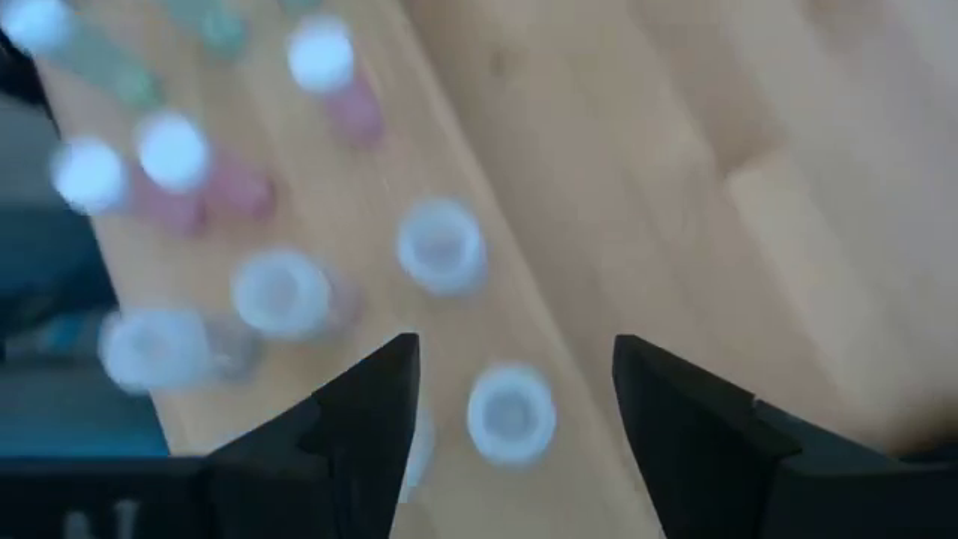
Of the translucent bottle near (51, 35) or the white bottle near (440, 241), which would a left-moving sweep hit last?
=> the translucent bottle
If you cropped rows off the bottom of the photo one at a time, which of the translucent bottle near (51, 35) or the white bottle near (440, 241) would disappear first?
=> the white bottle
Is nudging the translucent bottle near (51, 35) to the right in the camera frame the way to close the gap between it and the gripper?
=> yes
